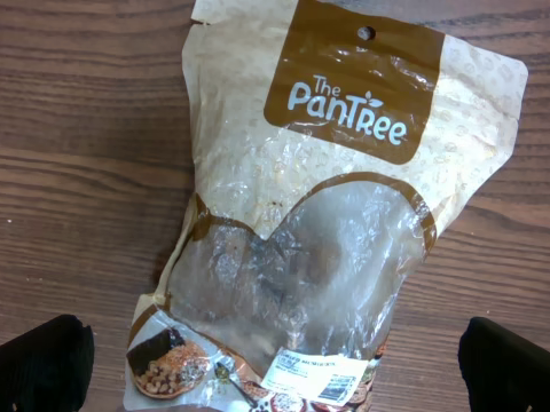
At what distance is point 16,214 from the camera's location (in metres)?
0.206

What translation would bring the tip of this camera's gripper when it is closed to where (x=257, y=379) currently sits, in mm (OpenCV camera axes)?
(-7, 63, 111)

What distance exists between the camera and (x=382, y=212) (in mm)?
174

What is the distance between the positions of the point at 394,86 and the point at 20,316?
252mm

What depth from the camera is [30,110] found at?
18.9cm

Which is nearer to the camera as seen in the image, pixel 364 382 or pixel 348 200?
pixel 348 200

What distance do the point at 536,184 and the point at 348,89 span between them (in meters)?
0.118

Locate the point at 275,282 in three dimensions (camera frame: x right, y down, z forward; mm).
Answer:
(0, 36, 177)

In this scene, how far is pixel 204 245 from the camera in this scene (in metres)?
0.177

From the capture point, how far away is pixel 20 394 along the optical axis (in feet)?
0.229

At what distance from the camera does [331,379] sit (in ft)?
0.642

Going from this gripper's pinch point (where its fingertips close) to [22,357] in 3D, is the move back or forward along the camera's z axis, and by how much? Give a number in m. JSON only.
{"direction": "back", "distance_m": 0.025}

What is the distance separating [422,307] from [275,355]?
9.3 centimetres

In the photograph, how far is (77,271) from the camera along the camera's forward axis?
216mm

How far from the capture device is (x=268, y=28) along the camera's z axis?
0.544ft

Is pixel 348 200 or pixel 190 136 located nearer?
pixel 348 200

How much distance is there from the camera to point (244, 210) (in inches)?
6.51

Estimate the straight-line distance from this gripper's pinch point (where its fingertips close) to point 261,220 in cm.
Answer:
7.7

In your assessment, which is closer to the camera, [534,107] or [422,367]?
[534,107]

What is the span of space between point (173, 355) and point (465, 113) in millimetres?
190

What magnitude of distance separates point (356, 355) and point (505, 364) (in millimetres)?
122

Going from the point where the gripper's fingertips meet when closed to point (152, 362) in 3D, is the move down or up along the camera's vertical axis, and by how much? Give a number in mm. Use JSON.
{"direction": "down", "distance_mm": 51}

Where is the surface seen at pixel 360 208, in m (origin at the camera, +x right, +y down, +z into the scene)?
(0.039, 0.001, 0.172)

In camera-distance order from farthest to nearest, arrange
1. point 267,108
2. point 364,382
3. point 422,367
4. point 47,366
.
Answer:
point 422,367 > point 364,382 > point 267,108 > point 47,366

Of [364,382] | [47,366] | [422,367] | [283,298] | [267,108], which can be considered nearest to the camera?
[47,366]

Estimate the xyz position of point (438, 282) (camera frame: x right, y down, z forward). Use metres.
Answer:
(0.093, 0.044, 0.215)

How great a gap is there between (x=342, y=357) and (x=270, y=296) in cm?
5.0
